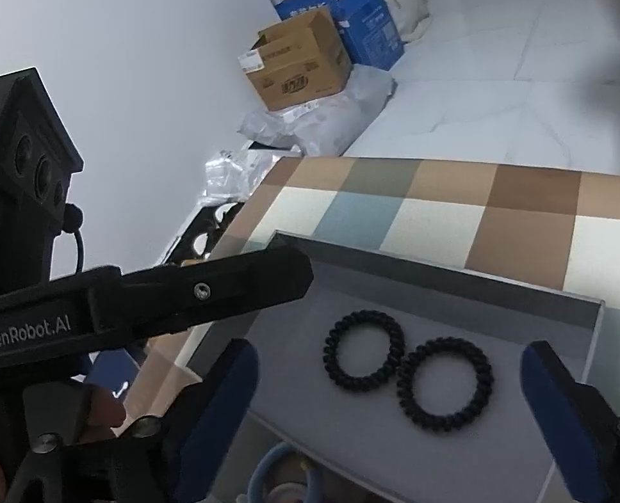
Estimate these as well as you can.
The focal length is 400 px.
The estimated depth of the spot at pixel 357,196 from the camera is 31.5cm.
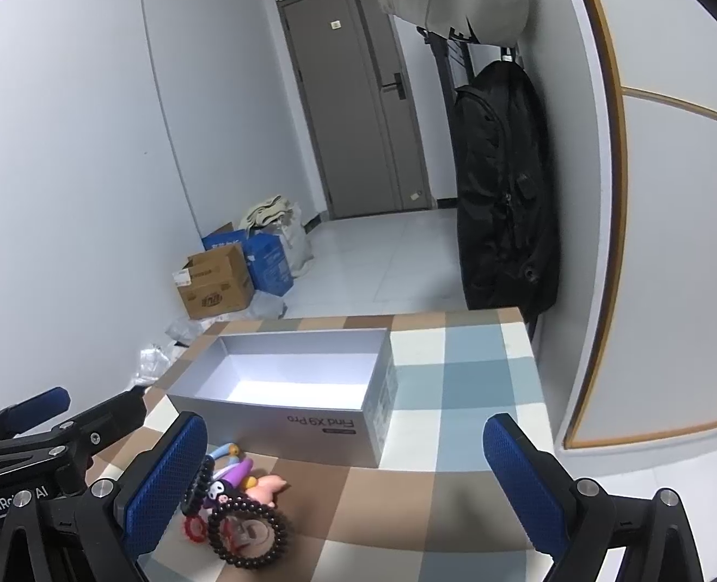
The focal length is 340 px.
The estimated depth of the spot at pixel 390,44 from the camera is 198.3cm.
